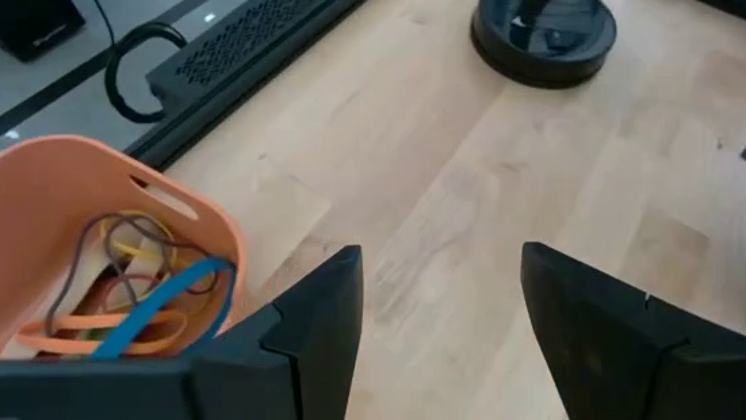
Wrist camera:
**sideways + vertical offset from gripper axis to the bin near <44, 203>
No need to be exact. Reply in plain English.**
To center the bin near <44, 203> on the tool axis, the gripper moves 0.21 metres left and 0.04 metres down.

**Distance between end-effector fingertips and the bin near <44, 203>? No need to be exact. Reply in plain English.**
The Euclidean distance from the gripper fingertips to the bin near <44, 203> is 0.24 metres.

